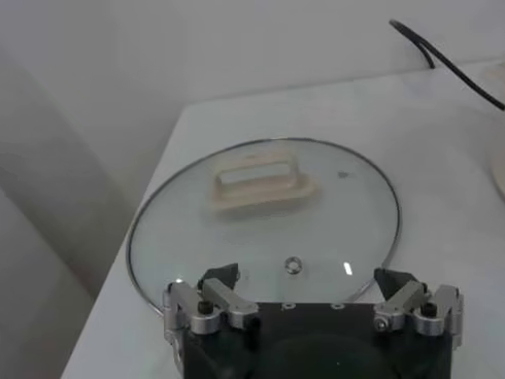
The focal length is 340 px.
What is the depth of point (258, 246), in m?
0.322
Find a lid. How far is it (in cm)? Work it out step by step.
Location: (281, 207)
Endpoints: (132, 227), (399, 216)
Apparent size = √((399 - 132)² + (227 - 216)²) = 267 px
Actual size ≈ 28.0 cm
Distance = focal length × actual size / apparent size = 340 × 28.0 / 267 = 35.7 cm
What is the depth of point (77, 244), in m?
0.799
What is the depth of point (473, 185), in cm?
35.9
